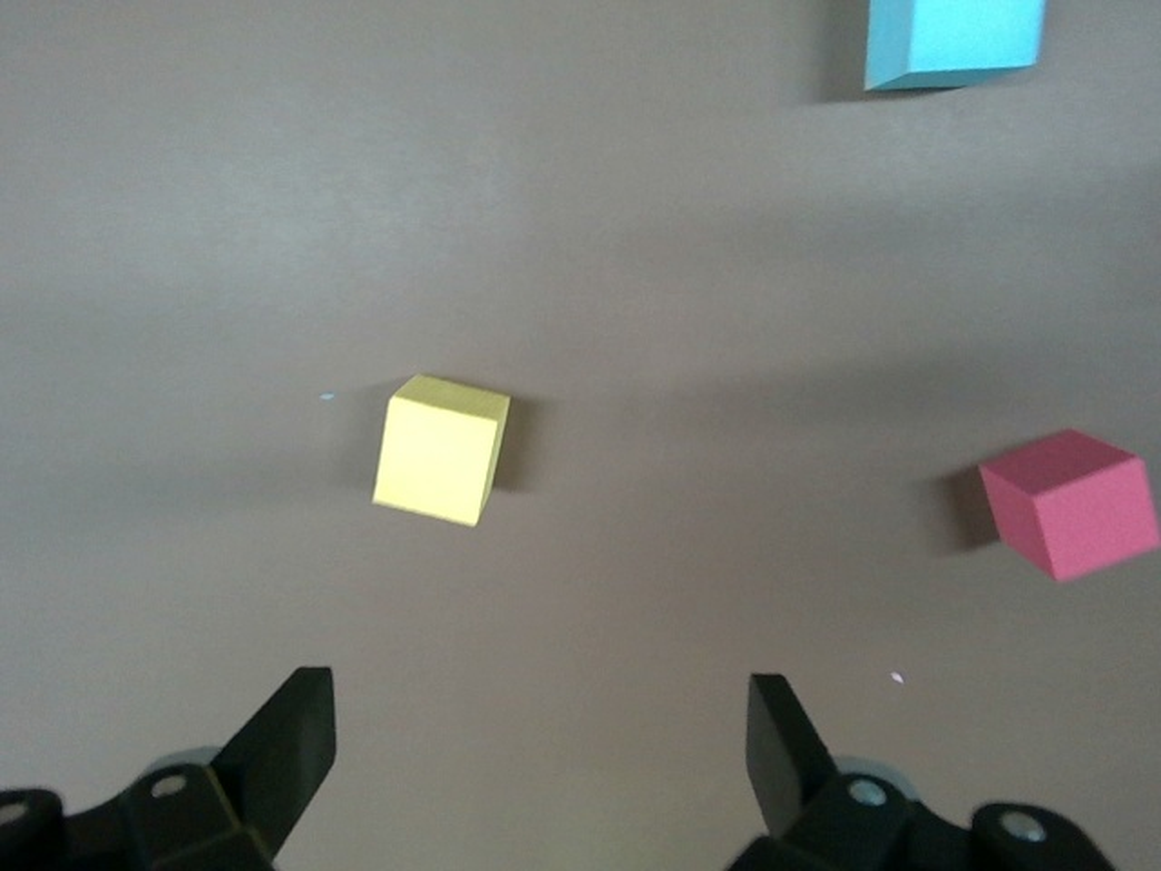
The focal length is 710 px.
### For a vector drawn from the pink cube at pixel (1071, 498) to the yellow block at pixel (445, 427) in image coordinates, does its horizontal component point left or right?
left

### Should a rope on the light blue cube at pixel (926, 44) be pulled rightwards to centre it in the frame?
no

### If the yellow block at pixel (445, 427) were exchanged with the pink cube at pixel (1071, 498), would the yellow block at pixel (445, 427) have to travel rightward in the camera's view?
yes

